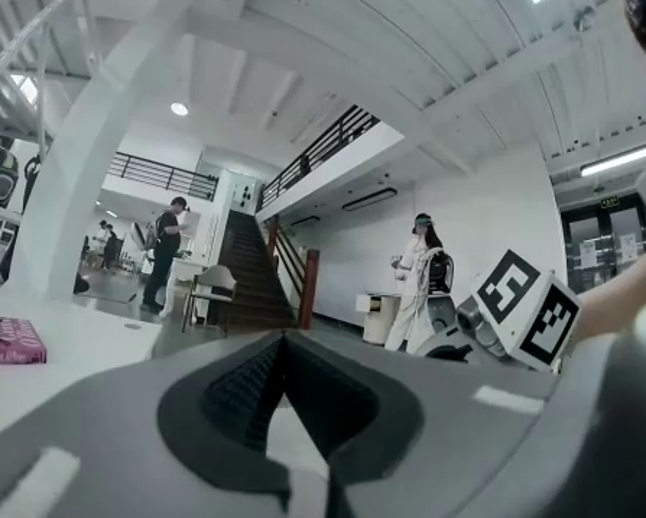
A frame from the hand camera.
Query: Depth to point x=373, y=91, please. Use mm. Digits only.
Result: 1631
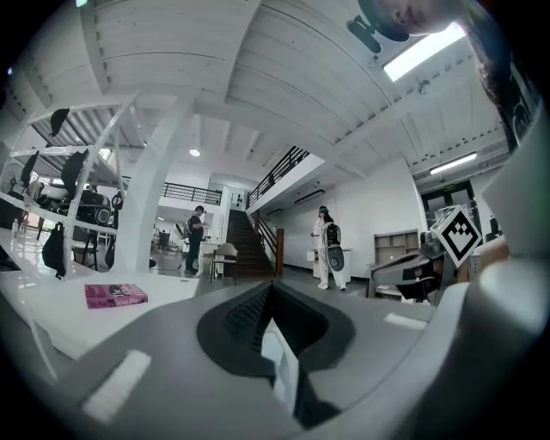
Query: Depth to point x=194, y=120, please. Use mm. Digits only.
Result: 4155
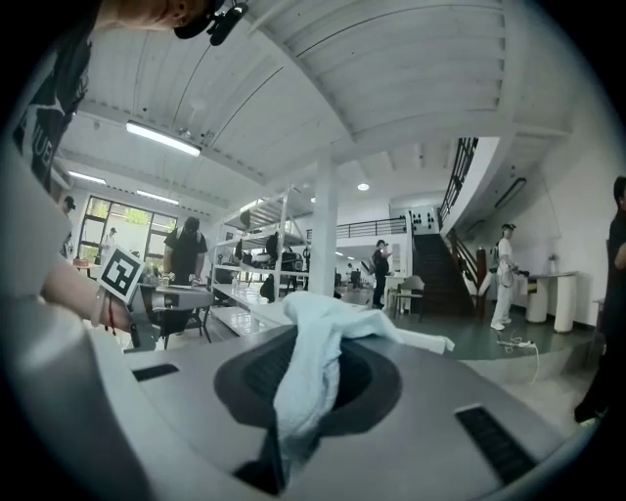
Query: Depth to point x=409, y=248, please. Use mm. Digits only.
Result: 2785
